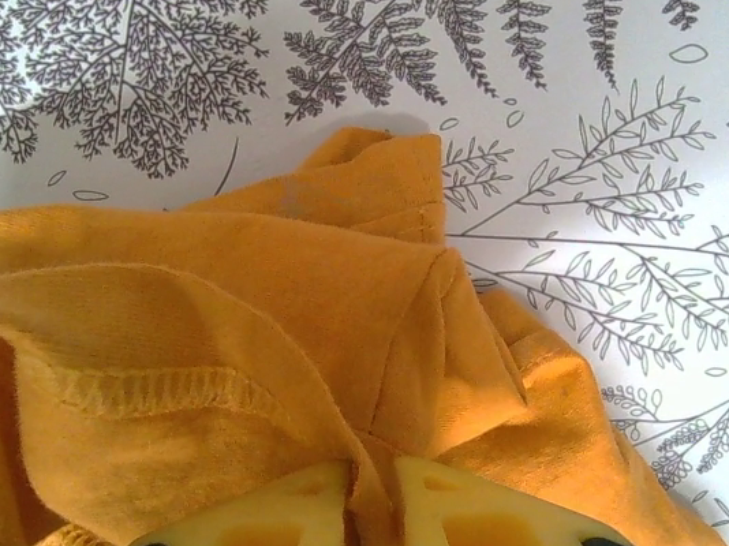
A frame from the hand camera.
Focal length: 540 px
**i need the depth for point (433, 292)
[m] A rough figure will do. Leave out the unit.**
0.10

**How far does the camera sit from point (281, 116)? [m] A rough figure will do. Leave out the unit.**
0.14

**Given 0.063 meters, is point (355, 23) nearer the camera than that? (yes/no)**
No

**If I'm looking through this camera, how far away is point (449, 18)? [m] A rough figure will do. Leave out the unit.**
0.13

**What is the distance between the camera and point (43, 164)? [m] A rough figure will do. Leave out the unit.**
0.14

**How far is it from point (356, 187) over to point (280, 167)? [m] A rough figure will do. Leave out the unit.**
0.03

